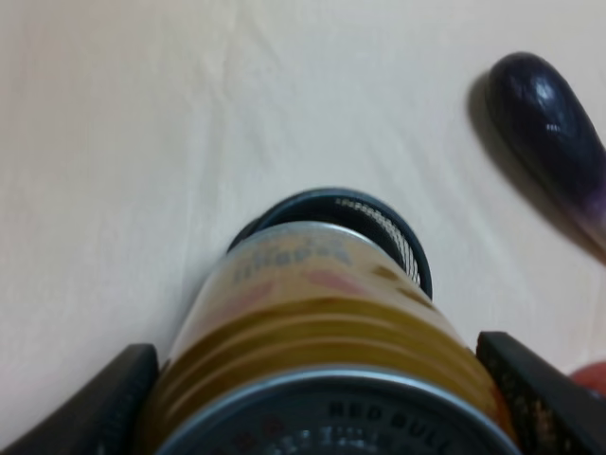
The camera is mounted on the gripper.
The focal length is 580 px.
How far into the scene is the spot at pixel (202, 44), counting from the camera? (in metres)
0.326 m
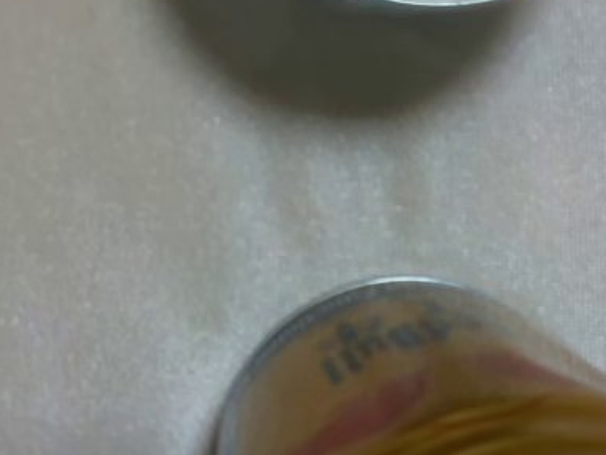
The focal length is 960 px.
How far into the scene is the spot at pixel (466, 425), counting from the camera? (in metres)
0.093 m
